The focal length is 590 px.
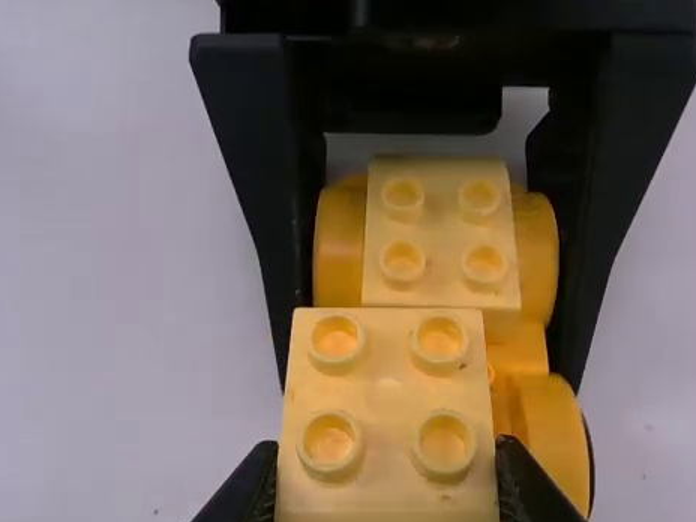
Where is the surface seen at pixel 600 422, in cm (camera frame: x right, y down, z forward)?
(6.2, 4.0, 14.2)

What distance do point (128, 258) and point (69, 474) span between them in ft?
0.195

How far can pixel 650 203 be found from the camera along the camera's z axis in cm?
17.6

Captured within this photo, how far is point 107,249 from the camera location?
0.173m

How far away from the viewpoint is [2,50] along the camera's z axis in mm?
220

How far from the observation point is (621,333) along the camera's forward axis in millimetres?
154

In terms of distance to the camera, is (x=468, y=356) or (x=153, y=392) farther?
(x=153, y=392)

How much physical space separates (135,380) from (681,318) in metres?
0.146

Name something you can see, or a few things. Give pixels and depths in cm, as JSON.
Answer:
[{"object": "yellow block", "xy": [390, 494], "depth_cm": 8.3}]

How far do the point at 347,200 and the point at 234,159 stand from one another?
0.027m

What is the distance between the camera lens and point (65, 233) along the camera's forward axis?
0.577ft

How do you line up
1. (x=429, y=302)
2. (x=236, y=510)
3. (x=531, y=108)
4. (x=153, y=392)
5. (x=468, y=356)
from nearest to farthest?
(x=236, y=510), (x=468, y=356), (x=429, y=302), (x=153, y=392), (x=531, y=108)

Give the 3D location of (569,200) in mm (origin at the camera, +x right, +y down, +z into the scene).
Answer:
(48, -13, 126)

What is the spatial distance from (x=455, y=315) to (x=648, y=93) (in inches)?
2.34

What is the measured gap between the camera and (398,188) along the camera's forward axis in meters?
0.128

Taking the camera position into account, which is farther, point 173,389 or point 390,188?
point 173,389

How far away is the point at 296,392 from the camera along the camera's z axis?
3.66 inches

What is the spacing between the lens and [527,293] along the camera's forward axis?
126mm
